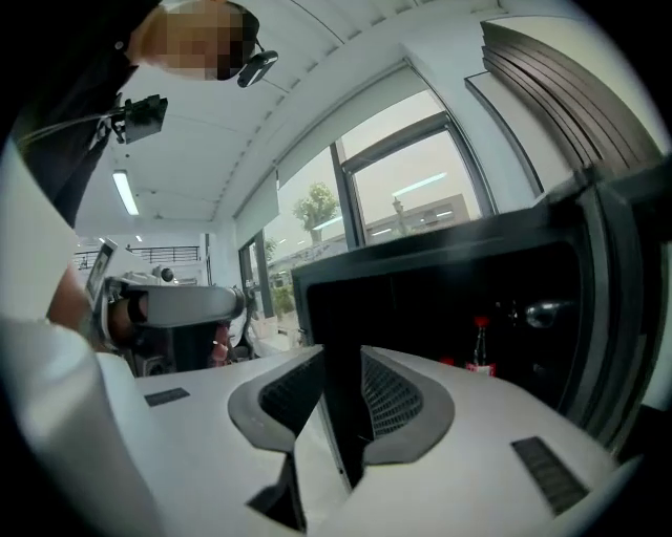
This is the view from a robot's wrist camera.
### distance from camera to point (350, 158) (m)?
Around 1.12m.

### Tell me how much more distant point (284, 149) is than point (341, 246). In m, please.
Around 0.28m.

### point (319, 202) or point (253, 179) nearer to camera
Point (319, 202).

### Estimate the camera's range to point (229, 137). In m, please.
Around 1.40m.

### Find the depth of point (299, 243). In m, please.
Around 1.61m.

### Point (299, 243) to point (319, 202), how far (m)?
Around 0.48m.

